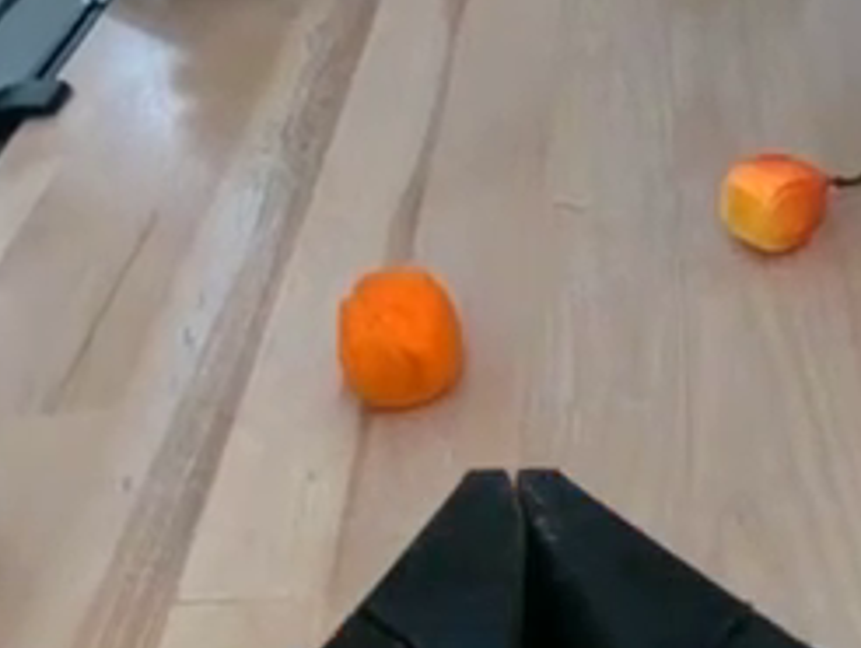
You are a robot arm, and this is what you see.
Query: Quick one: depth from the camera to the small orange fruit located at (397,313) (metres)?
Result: Around 0.33 m
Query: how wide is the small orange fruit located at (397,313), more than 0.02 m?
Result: Yes
